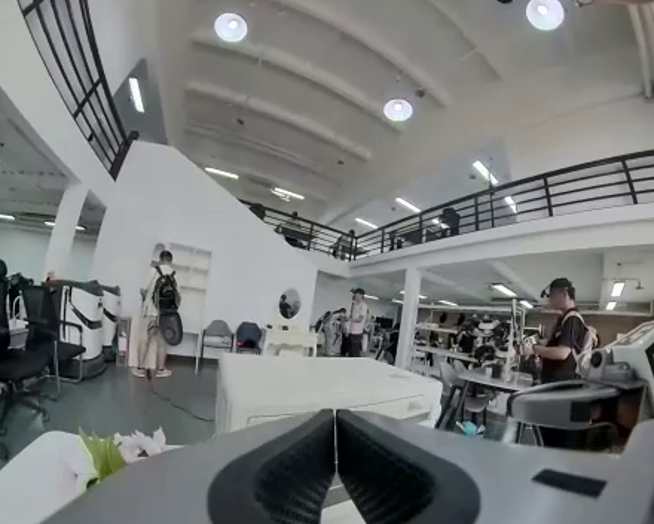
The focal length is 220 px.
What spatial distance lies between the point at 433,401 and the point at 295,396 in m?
0.297

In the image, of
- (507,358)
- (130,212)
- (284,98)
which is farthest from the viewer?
(284,98)

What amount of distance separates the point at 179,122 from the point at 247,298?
5.436m

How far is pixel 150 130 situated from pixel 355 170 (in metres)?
6.044

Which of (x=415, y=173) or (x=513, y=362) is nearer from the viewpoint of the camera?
(x=513, y=362)

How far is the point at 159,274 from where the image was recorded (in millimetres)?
2885

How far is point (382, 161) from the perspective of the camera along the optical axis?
21.226 feet

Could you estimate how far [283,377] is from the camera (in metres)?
0.341

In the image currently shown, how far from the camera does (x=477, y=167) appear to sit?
5187 millimetres

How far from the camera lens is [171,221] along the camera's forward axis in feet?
10.833

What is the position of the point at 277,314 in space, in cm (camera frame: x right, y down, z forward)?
(-92.0, 95.3, 396.8)

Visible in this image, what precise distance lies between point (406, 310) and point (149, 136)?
7.602 metres

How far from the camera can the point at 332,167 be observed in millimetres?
7426

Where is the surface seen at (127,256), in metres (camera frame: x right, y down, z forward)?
(-3.123, -0.208, 2.883)

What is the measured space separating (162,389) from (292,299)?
2.580 metres

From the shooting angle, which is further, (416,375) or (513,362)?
(513,362)

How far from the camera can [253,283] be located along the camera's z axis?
12.612 ft

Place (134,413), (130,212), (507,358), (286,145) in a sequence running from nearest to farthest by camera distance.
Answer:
(134,413), (507,358), (130,212), (286,145)

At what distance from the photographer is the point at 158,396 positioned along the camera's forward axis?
1.837 metres

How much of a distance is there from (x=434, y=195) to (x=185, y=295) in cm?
725.5

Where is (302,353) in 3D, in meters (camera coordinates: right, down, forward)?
(-0.439, 1.596, 3.690)

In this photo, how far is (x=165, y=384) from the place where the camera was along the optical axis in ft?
7.071

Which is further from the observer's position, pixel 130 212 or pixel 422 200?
pixel 422 200
